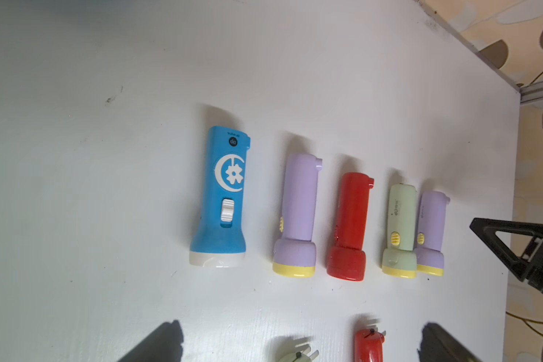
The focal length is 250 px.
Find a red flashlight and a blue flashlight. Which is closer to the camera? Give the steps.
Red flashlight: pixel (344, 263), depth ≈ 28.5 cm
Blue flashlight: pixel (217, 249), depth ≈ 20.2 cm
Comparison: 20.2 < 28.5
Closer to the camera: blue flashlight
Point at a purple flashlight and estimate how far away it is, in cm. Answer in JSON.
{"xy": [295, 249], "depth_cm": 24.7}
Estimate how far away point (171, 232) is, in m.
0.22
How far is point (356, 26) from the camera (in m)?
0.34
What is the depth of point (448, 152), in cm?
45.2
